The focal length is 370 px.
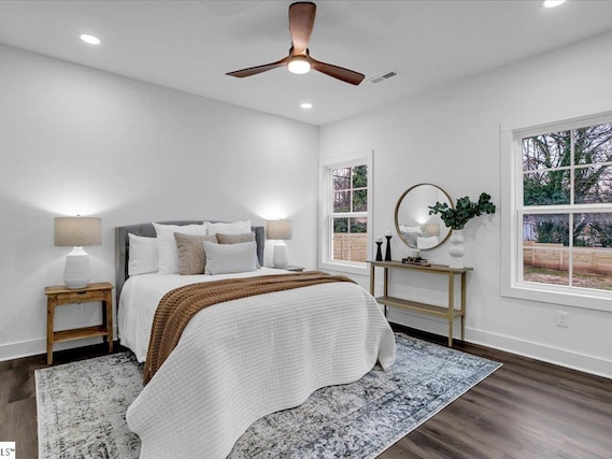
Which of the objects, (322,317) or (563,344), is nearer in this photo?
(322,317)

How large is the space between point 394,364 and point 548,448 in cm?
122

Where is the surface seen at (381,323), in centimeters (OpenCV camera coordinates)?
(60, 74, 290)

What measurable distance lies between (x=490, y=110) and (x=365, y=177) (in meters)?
1.82

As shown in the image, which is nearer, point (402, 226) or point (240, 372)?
point (240, 372)

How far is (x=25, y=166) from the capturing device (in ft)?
10.7

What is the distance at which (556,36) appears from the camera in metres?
2.92

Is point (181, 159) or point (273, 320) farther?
point (181, 159)

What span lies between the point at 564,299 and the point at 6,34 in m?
5.11

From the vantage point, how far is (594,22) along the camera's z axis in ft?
8.94

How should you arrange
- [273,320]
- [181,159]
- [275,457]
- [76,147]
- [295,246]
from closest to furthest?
[275,457] → [273,320] → [76,147] → [181,159] → [295,246]

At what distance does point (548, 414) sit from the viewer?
7.52 ft

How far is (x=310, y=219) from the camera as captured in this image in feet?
18.0

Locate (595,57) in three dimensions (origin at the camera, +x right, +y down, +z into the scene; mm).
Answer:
(2325, -1382, 2937)

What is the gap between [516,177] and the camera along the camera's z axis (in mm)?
3468

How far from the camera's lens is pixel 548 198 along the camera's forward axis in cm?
329

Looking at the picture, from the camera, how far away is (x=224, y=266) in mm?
3448

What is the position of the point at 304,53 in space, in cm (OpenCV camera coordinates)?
(-1, -128, 265)

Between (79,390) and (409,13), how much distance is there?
3560mm

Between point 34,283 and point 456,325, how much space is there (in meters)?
4.10

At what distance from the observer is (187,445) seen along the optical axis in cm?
177

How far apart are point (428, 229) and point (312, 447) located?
278 centimetres

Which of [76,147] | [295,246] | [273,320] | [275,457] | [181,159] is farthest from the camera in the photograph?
[295,246]
